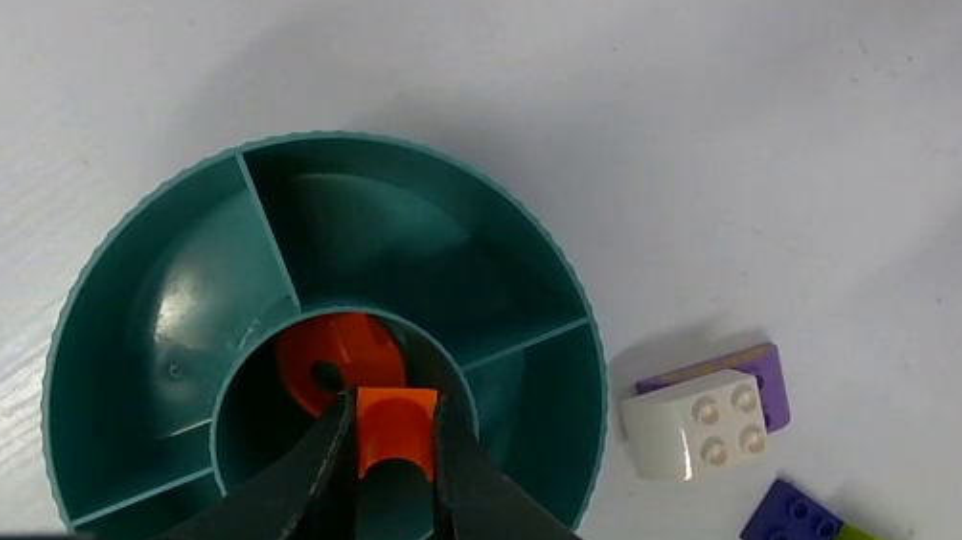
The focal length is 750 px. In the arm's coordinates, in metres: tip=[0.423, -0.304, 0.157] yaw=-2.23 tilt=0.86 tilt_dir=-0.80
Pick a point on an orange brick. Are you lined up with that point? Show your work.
Orange brick: at (397, 422)
Where the gripper would land if lowered vertically: (396, 407)
Offset right in the image ≈ 0.000 m
Offset up in the image ≈ -0.001 m
Image right, in the arm's axes = (cos(yaw), sin(yaw)) = (cos(-2.23), sin(-2.23)) = (-0.612, -0.790)
Image up, in the arm's axes = (-sin(yaw), cos(yaw)) = (0.790, -0.612)
Move = offset right * image right + offset up * image up = 0.000 * (-0.612, -0.790) + (-0.001) * (0.790, -0.612) = (-0.001, 0.001) m
Goal = tip + move = (0.423, -0.304) + (-0.001, 0.001) = (0.422, -0.303) m
Distance to move = sqrt((-0.001)^2 + 0.001^2) = 0.001 m
Lined up (within 0.02 m)? 0.001 < 0.02, so yes
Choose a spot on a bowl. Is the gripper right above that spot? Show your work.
Bowl: at (163, 315)
Where the gripper would land if lowered vertically: (396, 407)
Offset right in the image ≈ -0.066 m
Offset up in the image ≈ 0.015 m
Image right, in the arm's axes = (cos(yaw), sin(yaw)) = (cos(-2.23), sin(-2.23)) = (-0.612, -0.790)
Image up, in the arm's axes = (-sin(yaw), cos(yaw)) = (0.790, -0.612)
Move = offset right * image right + offset up * image up = -0.066 * (-0.612, -0.790) + 0.015 * (0.790, -0.612) = (0.052, 0.043) m
Goal = tip + move = (0.423, -0.304) + (0.052, 0.043) = (0.475, -0.261) m
Distance to move = sqrt(0.052^2 + 0.043^2) = 0.067 m
Lined up (within 0.02 m)? 0.067 >= 0.02, so no
